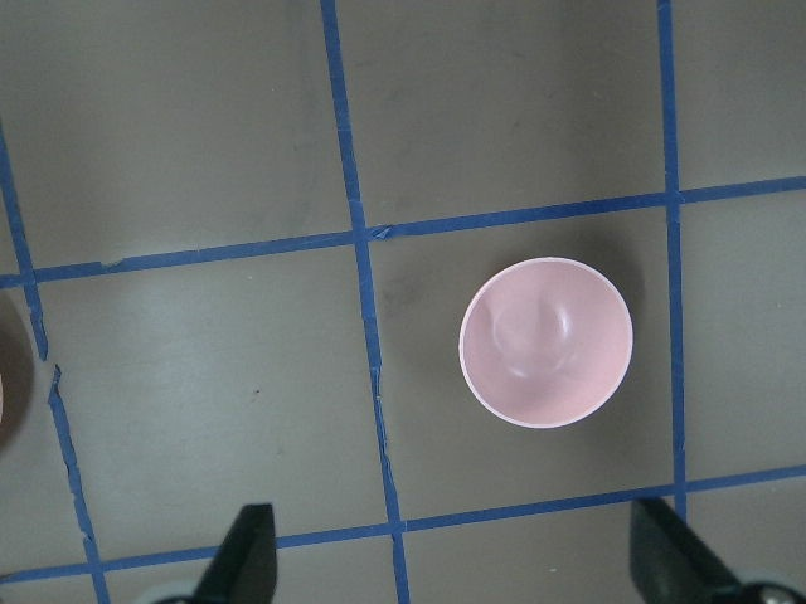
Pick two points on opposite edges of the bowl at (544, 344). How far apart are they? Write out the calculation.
Real size ≈ 12.0 cm
Edges: (546, 258), (546, 428)
Apparent size = 428 - 258 = 170 px
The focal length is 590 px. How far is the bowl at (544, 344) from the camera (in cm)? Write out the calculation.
Distance from the camera = focal length · real size / apparent size = 590 · 12.0 / 170 = 41.6 cm
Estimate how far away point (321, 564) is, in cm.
47.5
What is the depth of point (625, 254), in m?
0.444
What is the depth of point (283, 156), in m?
0.418
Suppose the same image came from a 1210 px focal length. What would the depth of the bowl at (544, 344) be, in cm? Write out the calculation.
Distance from the camera = focal length · real size / apparent size = 1210 · 12.0 / 170 = 85.4 cm
